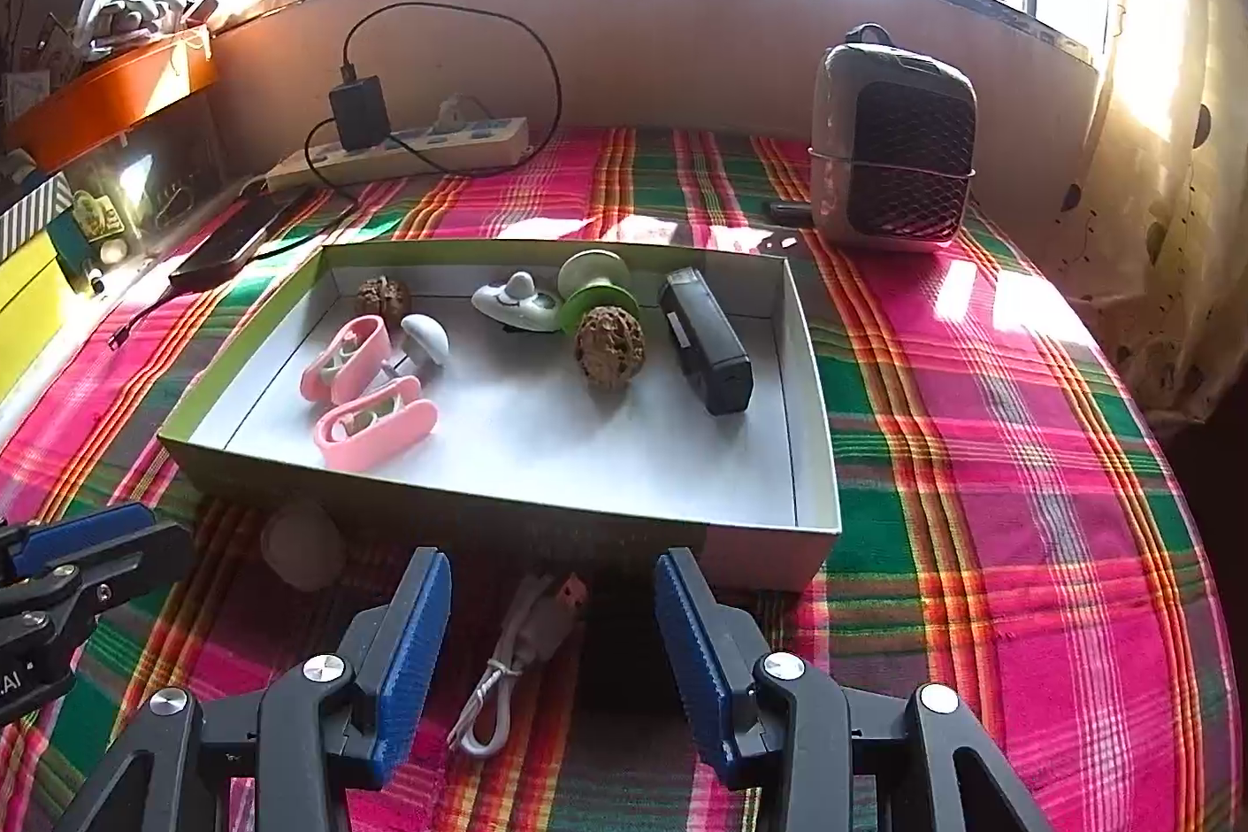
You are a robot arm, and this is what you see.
From the viewpoint of this photo, the large walnut at (607, 337) is 20.4 cm away.
From the lens, the small heater at (892, 117) is about 22.5 cm away.
To grasp the large walnut at (607, 337), the gripper must open about 2.8 cm.
